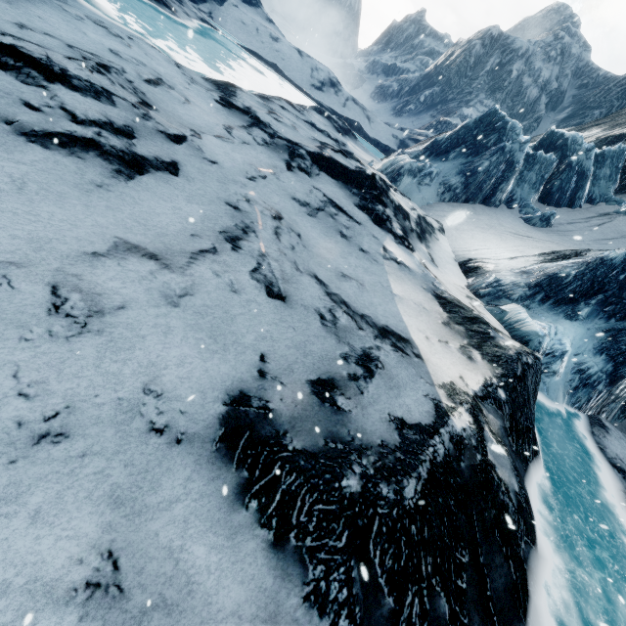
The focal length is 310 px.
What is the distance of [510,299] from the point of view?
1359cm

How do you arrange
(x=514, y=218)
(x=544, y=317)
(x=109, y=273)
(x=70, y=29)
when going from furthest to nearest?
(x=514, y=218) > (x=544, y=317) > (x=70, y=29) > (x=109, y=273)

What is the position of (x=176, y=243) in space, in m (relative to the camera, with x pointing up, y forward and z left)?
(1.24, 5.53, 2.41)

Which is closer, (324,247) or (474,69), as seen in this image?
(324,247)

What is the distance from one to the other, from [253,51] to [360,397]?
127 feet

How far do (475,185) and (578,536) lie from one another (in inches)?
811

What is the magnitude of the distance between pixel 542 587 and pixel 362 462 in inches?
176

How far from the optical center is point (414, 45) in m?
77.2

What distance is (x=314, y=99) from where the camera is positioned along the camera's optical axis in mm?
33031

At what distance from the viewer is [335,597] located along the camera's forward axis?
3.12 metres

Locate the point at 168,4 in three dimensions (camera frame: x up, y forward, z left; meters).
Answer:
(22.12, 22.44, 10.34)

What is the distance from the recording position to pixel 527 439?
24.8 ft

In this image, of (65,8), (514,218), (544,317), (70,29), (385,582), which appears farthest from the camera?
(514,218)

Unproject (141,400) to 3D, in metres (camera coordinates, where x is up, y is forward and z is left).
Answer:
(-0.97, 3.47, 1.90)

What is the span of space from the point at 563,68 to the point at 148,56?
77.9 metres

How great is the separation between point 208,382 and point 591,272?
16755mm

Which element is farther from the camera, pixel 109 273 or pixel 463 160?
pixel 463 160

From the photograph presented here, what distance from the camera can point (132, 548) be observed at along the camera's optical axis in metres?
2.72

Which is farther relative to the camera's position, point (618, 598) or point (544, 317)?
point (544, 317)

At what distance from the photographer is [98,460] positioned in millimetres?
2951

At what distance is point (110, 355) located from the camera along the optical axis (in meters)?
3.57

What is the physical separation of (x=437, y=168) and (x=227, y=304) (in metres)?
21.9

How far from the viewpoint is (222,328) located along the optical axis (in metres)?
4.70
